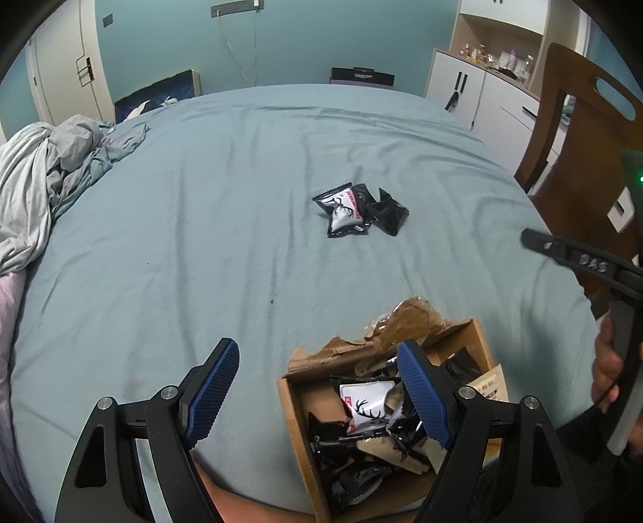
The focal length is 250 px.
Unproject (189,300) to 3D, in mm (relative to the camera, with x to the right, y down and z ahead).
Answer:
(-151, 29, 261)

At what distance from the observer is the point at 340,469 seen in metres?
0.173

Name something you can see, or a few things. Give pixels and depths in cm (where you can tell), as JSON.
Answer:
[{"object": "box", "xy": [299, 414]}, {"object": "tan sachet", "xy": [488, 384]}, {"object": "white packet", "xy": [363, 404], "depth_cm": 16.6}, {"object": "wooden chair", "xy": [579, 133]}, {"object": "teal wall", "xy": [302, 36]}, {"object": "bed", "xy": [200, 241], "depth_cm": 30.7}]

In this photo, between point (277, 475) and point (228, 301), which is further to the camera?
point (228, 301)

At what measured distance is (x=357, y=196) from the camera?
0.317 metres

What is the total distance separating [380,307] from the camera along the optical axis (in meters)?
0.274

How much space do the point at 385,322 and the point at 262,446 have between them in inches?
6.48

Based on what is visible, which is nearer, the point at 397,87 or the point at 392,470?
the point at 392,470

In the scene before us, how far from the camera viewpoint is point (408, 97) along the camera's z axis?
719 millimetres

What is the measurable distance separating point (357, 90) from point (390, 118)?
0.274 meters

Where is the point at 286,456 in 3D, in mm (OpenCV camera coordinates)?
(-31, 170, 186)

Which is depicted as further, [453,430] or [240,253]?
[240,253]

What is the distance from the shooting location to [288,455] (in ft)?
0.615

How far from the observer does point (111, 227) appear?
31.5 centimetres

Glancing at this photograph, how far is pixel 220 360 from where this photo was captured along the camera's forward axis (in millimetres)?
95

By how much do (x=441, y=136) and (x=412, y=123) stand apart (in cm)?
8.9

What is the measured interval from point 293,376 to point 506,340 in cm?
27.9

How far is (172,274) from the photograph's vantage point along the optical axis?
277mm
